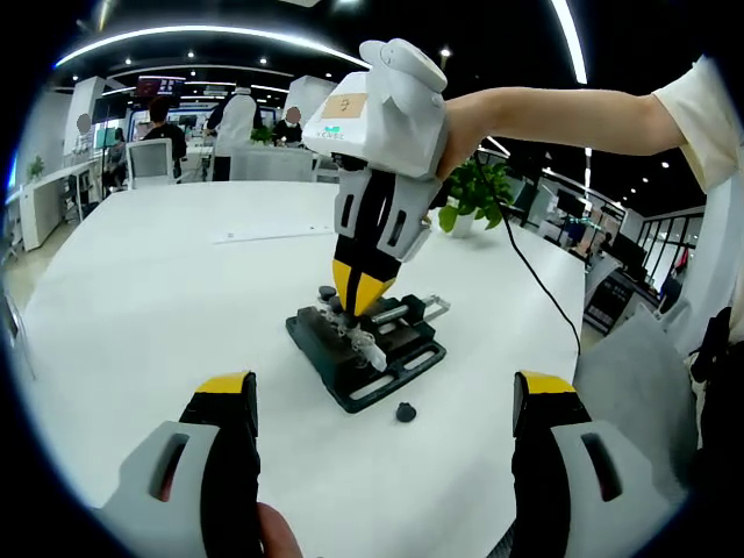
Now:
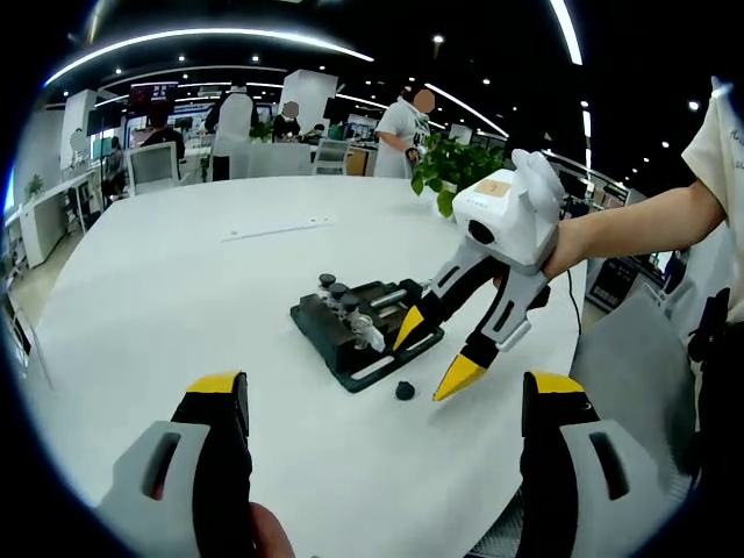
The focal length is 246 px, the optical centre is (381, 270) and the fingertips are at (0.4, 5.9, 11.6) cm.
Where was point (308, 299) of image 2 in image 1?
[306, 311]
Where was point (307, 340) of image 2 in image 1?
[303, 354]
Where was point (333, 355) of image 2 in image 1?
[330, 373]
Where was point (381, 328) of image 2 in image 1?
[383, 346]
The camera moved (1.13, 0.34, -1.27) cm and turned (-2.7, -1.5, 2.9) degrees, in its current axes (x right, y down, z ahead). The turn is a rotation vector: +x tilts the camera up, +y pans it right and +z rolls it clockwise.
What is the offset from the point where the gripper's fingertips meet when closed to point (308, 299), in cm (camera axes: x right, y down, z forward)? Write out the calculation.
Match in image 1: (306, 311)
Lens distortion: small
With the camera's turn undone = (306, 311) rotated by (2.7, 1.5, -2.9) degrees = (315, 302)
Disparity in x = 315 - 308 = 7 px, too small to triangulate
Estimated depth ≈ 25.9 cm
Right of the camera ≈ -8.0 cm
Down from the camera ≈ 3.2 cm
From the fingertips = (right, down, depth) - fingertips = (-8.0, 3.2, 25.9) - (0.4, 5.9, 11.6) = (-8.4, -2.7, 14.3) cm
Between the fingers? no
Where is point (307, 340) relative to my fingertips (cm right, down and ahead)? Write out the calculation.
Match in image 1: (303, 354)
Lens distortion: small
With the camera's turn undone = (303, 354) rotated by (2.7, 1.5, -2.9) degrees = (315, 344)
Disparity in x = 315 - 307 = 8 px, too small to triangulate
Estimated depth ≈ 26.3 cm
Right of the camera ≈ -8.4 cm
Down from the camera ≈ 7.9 cm
From the fingertips = (right, down, depth) - fingertips = (-8.4, 7.9, 26.3) - (0.4, 5.9, 11.6) = (-8.8, 2.0, 14.7) cm
Between the fingers? no
